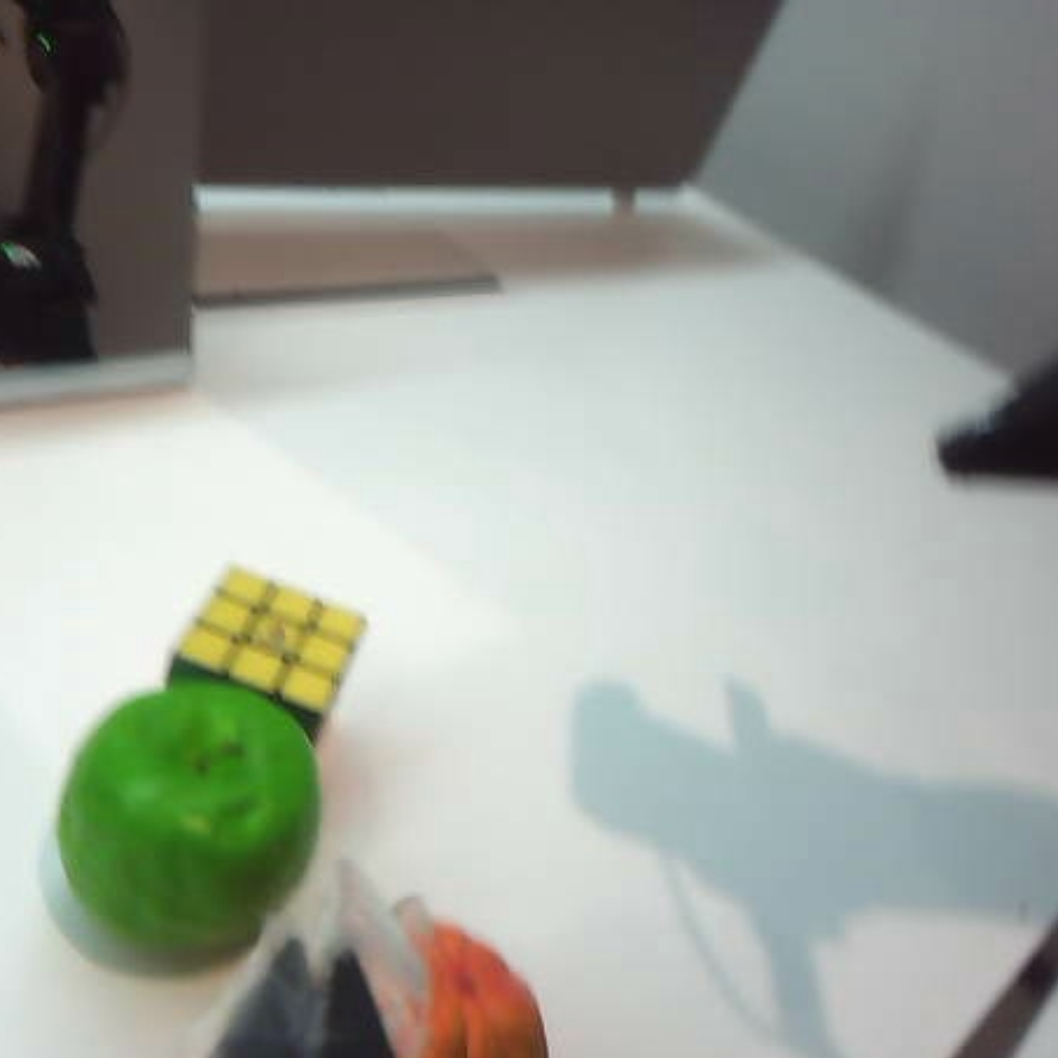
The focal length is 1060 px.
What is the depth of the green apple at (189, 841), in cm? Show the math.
Actual span ≈ 7.8 cm
Edge pixels: (189, 683), (189, 949)
Span in pixels = 949 − 683 = 266 px
Distance = focal length × actual span ÷ span in pixels = 1060 × 7.8 ÷ 266 = 31.1 cm
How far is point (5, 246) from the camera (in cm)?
50.1
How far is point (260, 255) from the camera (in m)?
0.762
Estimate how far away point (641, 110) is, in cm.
102.5
